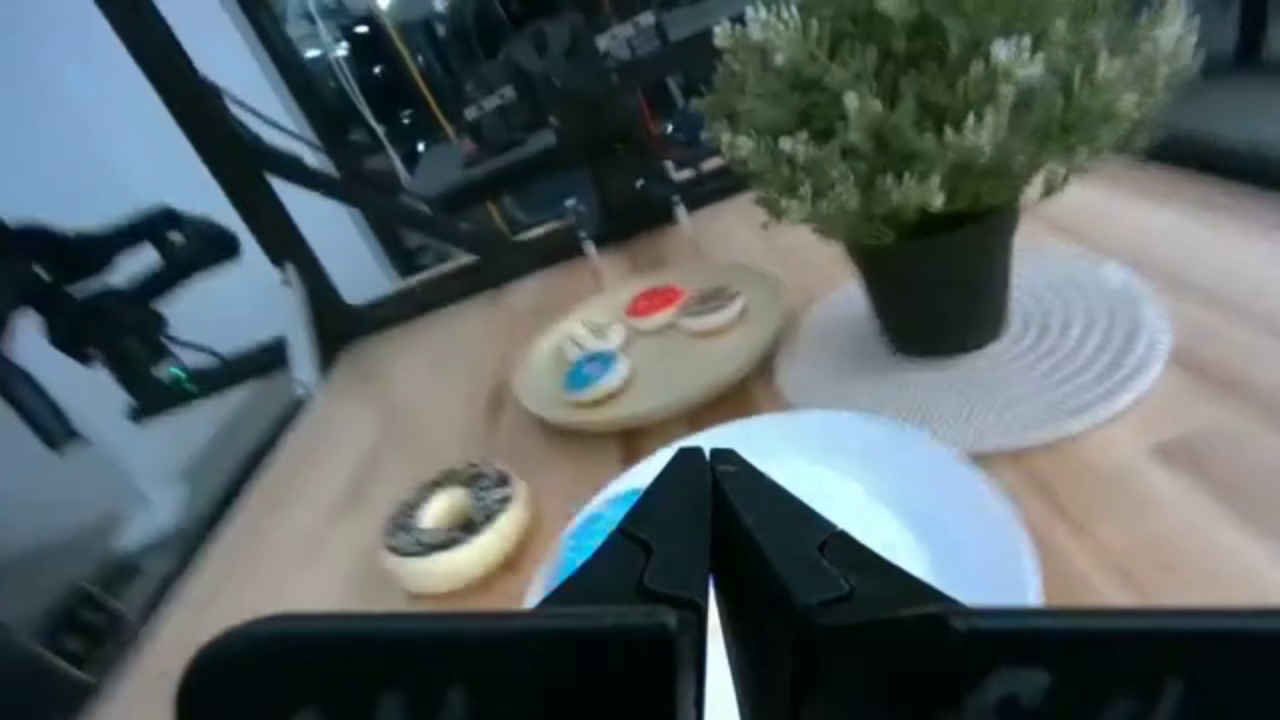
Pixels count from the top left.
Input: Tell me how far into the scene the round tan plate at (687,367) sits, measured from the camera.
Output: approximately 43.7 centimetres
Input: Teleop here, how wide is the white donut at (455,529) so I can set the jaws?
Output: approximately 7.6 centimetres
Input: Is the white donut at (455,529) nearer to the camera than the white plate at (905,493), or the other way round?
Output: the white plate
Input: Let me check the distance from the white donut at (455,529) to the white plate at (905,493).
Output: approximately 21.9 centimetres
